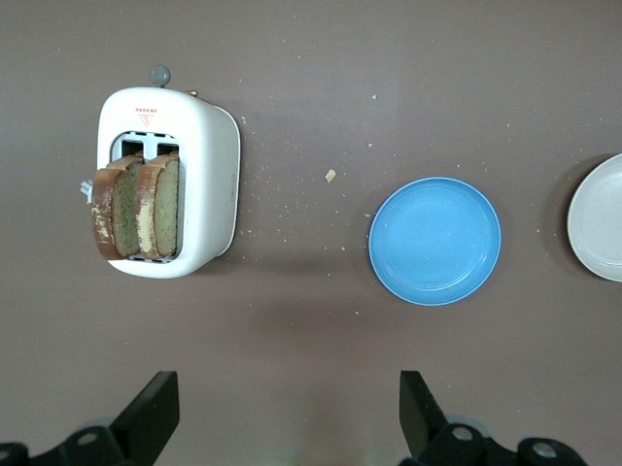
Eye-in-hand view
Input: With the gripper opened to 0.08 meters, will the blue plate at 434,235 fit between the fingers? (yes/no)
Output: No.
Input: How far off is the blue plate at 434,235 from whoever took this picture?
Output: Measured from the camera, the blue plate at 434,235 is 0.584 meters away.
